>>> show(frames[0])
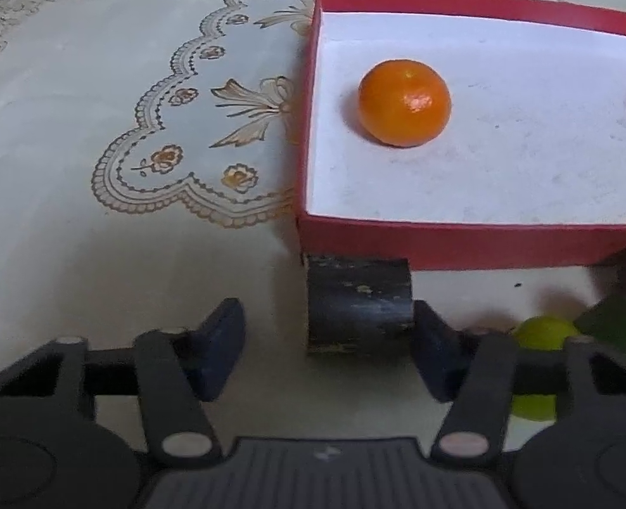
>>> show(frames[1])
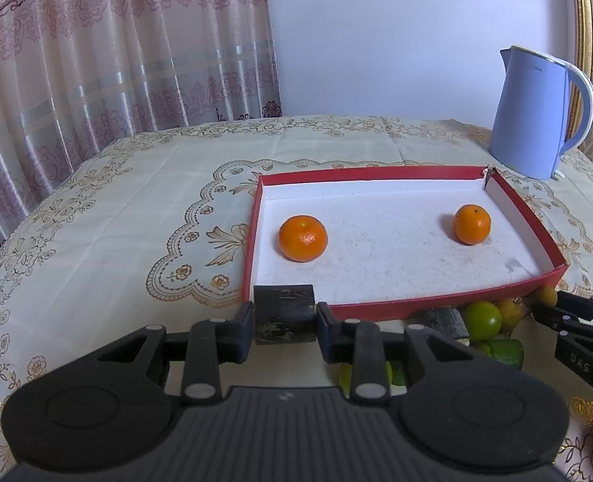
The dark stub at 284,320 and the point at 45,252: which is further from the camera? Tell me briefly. The point at 45,252, by depth.
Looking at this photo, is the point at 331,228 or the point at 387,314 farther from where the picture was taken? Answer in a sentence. The point at 331,228 is the more distant one.
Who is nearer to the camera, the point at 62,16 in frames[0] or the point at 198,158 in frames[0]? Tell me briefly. Should be the point at 198,158 in frames[0].
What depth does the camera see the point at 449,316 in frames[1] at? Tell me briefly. Approximately 17.8cm.
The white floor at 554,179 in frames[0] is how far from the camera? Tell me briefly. Depth: 20.3cm.
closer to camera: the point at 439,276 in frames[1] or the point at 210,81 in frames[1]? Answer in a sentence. That would be the point at 439,276 in frames[1].
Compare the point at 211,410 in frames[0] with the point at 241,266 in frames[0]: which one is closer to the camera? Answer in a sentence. Pretty sure it's the point at 211,410 in frames[0].
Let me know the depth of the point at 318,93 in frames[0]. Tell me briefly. Somewhere near 24.7cm.
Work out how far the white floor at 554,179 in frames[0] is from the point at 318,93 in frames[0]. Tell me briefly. Estimated: 13.2cm.
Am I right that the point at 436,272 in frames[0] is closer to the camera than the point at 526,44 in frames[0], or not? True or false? true
